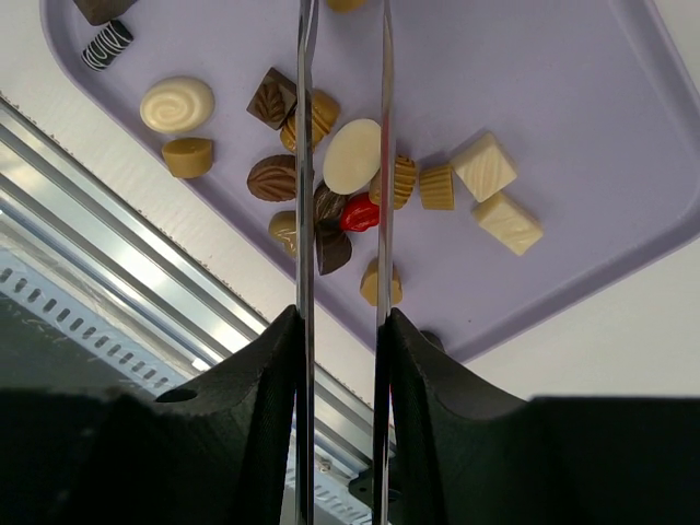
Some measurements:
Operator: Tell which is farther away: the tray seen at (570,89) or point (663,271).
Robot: Point (663,271) is further.
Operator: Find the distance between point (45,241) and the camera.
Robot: About 27.8 centimetres from the camera.
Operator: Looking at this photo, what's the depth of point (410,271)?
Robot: Around 26.7 centimetres.
